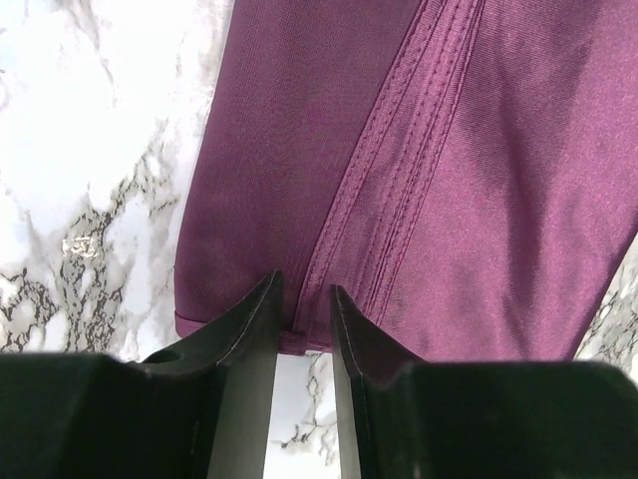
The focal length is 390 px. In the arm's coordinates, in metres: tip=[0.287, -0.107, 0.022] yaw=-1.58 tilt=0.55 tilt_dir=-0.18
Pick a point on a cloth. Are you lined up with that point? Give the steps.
Cloth: at (429, 157)
Where the gripper would land: (303, 282)
Gap right in the picture ~ 0.050 m
Gap up in the picture ~ 0.048 m
Picture right, in the arm's axes = (cos(yaw), sin(yaw)) = (cos(-1.58), sin(-1.58)) = (-0.009, -1.000)
Picture up, in the arm's axes = (-sin(yaw), cos(yaw)) = (1.000, -0.009)
Move = gap right * picture right + gap up * picture up = 0.050 * (-0.009, -1.000) + 0.048 * (1.000, -0.009) = (0.048, -0.050) m
Goal = tip + move = (0.287, -0.107) + (0.048, -0.050) = (0.335, -0.157) m
Distance to move = sqrt(0.048**2 + (-0.050)**2) = 0.069 m
Lined up (within 0.02 m)? 0.069 >= 0.02, so no
